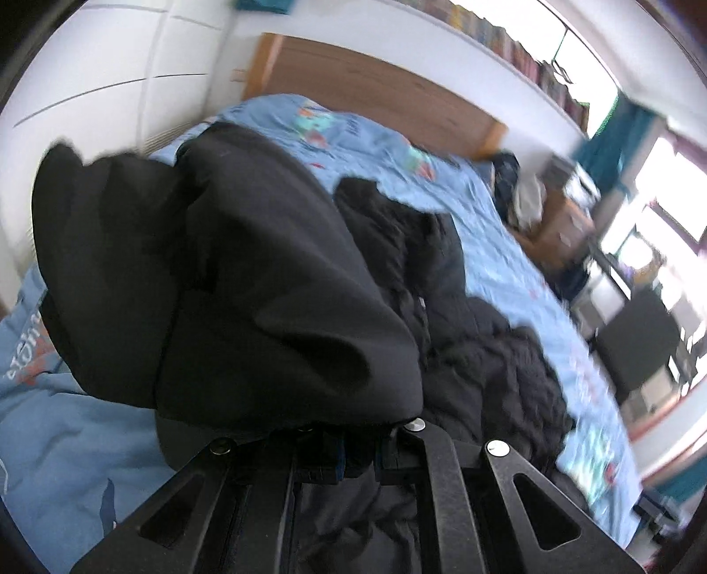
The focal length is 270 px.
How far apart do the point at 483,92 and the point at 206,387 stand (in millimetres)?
1886

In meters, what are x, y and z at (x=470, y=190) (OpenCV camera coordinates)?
(0.565, -0.558, 1.207)

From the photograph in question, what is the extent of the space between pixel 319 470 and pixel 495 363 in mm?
294

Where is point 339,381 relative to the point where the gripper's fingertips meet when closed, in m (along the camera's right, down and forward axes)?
(-0.005, -0.013, -0.059)

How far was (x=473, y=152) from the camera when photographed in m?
1.430

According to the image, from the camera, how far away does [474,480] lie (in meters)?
0.061

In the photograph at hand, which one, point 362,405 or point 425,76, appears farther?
point 425,76

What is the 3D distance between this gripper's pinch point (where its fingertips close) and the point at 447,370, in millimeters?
188

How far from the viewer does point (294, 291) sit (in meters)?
0.075

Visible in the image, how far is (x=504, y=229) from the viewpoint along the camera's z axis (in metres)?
1.171

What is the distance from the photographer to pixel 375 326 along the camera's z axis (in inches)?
3.26

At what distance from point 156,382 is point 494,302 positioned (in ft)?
2.108

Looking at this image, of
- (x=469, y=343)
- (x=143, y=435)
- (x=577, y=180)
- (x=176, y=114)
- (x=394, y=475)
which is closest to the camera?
(x=394, y=475)

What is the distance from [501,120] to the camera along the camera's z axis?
1.292 m

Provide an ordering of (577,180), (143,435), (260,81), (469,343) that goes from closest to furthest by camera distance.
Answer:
(143,435), (469,343), (260,81), (577,180)

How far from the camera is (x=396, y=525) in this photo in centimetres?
17.3

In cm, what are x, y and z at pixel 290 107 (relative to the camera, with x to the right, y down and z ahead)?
(-31.3, -88.7, 99.3)

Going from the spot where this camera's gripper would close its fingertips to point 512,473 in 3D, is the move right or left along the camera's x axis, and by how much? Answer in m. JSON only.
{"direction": "right", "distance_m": 0.040}

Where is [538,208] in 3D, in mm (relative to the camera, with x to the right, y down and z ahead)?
(1183, -608, 1429)

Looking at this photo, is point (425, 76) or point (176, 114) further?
point (425, 76)

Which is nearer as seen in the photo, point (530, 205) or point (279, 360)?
point (279, 360)

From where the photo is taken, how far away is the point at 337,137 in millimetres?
1026

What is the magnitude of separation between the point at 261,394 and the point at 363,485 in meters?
0.170

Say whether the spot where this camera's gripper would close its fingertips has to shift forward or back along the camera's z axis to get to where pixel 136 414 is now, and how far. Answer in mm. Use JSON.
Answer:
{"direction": "forward", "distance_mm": 57}

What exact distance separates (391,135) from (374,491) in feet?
4.662

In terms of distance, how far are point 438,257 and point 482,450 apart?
0.392m

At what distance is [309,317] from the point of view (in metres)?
0.075
